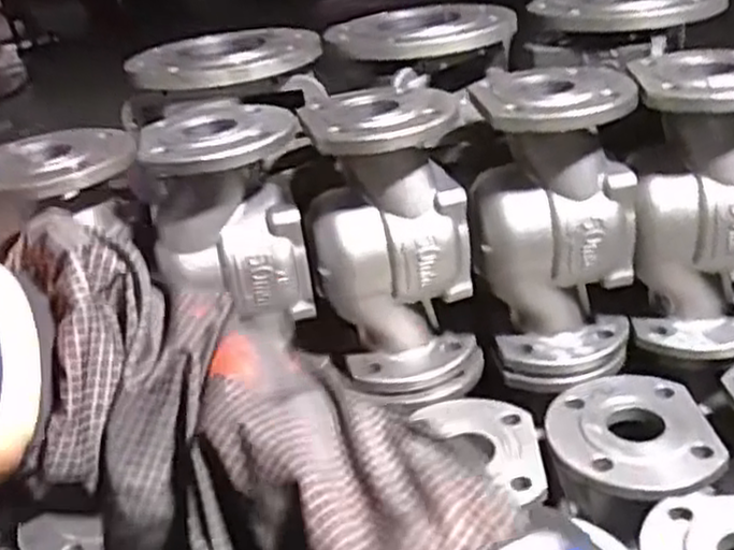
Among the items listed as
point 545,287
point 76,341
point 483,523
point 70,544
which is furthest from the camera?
point 545,287

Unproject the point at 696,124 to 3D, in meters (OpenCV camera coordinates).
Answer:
(0.314, -0.144, 0.749)

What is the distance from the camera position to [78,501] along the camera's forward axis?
0.947 feet

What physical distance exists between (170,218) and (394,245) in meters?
0.219

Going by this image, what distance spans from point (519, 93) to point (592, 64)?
13.2cm

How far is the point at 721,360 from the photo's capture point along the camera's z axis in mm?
784

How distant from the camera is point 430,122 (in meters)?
0.694

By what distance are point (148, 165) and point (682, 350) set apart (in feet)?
1.776

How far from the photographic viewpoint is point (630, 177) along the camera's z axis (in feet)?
2.412

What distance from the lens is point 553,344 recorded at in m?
0.814

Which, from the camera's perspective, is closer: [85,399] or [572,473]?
[85,399]

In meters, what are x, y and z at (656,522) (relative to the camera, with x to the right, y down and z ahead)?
(0.231, 0.198, 0.630)

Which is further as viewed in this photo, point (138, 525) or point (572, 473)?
point (572, 473)

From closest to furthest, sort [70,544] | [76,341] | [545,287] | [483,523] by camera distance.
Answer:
[483,523]
[76,341]
[70,544]
[545,287]

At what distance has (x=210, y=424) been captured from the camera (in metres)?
0.261

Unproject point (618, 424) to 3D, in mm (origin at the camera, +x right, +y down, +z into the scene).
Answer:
(236, 140, 741)

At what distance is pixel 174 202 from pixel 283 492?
1.919ft

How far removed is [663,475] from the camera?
26.67 inches

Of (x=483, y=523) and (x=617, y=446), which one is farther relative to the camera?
(x=617, y=446)

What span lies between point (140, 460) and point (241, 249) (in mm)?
491

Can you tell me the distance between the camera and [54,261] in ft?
0.908

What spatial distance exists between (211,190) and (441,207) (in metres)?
0.220

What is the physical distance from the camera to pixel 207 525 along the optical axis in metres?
0.261
